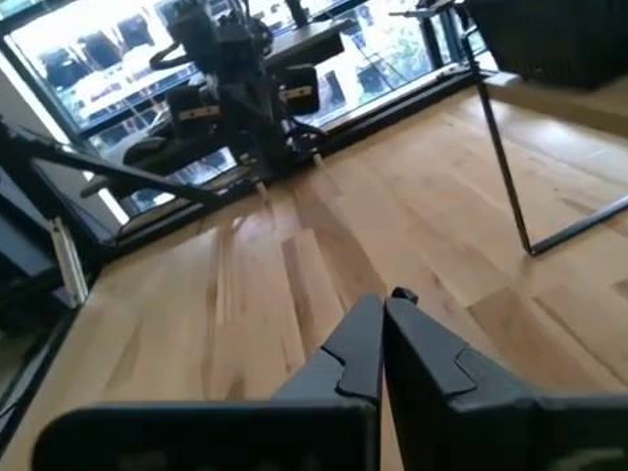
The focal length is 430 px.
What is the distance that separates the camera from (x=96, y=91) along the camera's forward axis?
340.2 cm

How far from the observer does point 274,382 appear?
1.162 ft

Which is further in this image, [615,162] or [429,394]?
[615,162]

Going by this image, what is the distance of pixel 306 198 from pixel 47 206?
1.360 ft

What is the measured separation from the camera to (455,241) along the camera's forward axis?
0.404 metres

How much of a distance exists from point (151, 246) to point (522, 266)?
0.600 meters

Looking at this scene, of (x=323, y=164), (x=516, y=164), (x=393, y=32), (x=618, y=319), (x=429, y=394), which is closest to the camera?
(x=429, y=394)

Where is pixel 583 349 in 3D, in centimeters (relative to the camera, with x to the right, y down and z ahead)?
(17.0, 7.2, 26.1)

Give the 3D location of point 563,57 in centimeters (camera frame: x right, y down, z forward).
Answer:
(12.7, -9.0, 21.1)

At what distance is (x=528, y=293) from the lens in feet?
1.037

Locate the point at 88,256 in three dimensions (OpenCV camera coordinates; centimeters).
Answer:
(-38.0, 3.5, 74.9)

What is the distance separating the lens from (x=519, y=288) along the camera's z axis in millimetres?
323

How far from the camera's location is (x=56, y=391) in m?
0.487

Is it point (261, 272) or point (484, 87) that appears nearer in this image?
point (484, 87)

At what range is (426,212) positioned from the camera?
467 mm

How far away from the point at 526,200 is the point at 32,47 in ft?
12.542

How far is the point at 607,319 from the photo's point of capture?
270 mm

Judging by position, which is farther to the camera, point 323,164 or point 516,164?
point 323,164

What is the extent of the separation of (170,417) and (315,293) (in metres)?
0.398

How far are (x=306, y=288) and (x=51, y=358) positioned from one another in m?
0.359

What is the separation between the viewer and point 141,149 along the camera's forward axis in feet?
3.542

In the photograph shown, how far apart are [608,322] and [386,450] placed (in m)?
0.166

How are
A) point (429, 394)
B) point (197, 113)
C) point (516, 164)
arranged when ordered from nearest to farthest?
point (429, 394) → point (516, 164) → point (197, 113)
